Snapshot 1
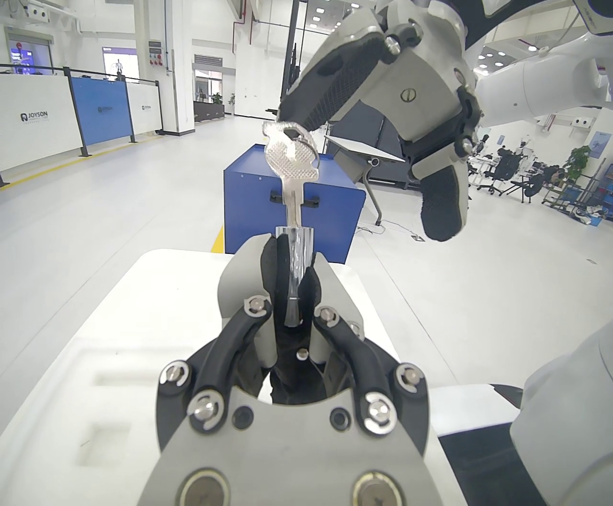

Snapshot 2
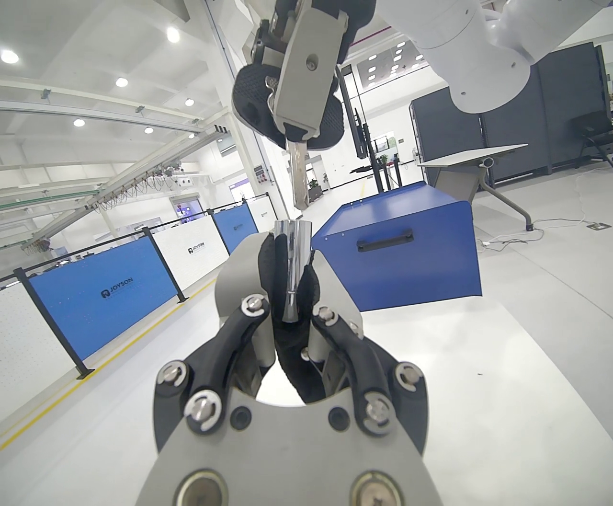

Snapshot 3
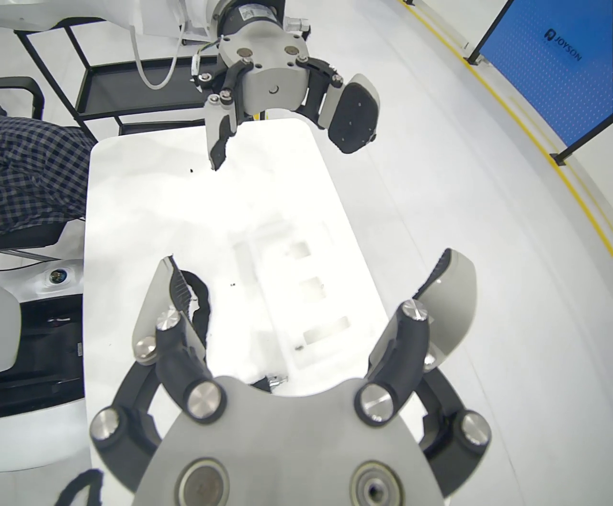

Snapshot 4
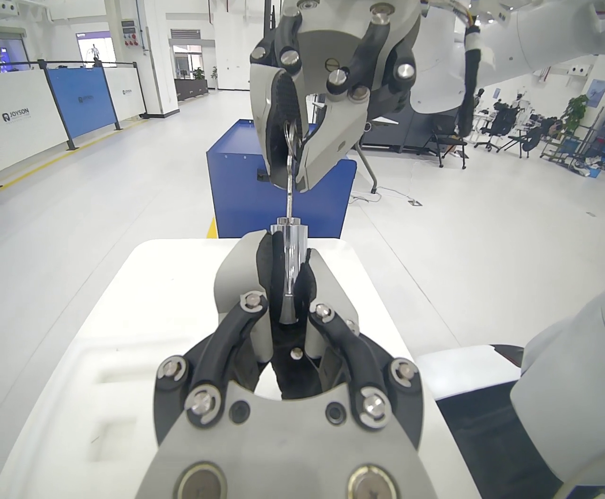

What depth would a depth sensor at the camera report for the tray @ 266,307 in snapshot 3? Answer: 47.5 centimetres
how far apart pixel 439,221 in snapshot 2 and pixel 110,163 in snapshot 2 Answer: 701.8 centimetres
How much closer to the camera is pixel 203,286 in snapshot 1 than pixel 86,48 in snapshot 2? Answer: 236.6 centimetres
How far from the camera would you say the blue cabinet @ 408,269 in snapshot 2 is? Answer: 61.0 centimetres
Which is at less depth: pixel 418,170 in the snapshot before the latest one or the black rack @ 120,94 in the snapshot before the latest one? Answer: The black rack @ 120,94 in the snapshot before the latest one
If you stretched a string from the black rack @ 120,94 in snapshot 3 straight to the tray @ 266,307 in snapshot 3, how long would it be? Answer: 117.6 centimetres
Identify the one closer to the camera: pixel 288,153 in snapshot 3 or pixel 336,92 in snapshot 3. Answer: Pixel 336,92 in snapshot 3
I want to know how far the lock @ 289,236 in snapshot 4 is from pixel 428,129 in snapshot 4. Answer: 503.9 centimetres
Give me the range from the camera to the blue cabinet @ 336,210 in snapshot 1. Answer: 68.3 centimetres
